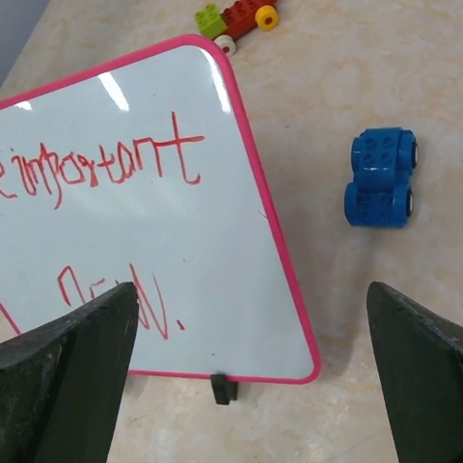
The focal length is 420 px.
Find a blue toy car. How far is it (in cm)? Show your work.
Pixel: (379, 198)
Endpoints: (377, 226), (385, 129)
Size in the image = sqrt((385 - 377)^2 + (226 - 129)^2) = 97 px
Actual size ≈ 9.0 cm
Distance = focal length * actual size / size in the image = 420 * 9.0 / 97 = 39.0 cm
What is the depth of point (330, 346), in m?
0.381
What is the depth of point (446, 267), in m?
0.359
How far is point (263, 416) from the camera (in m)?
0.388
